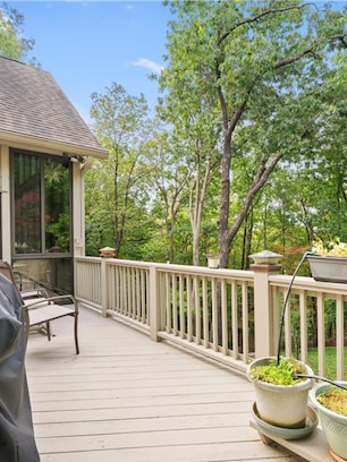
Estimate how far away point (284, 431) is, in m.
1.76
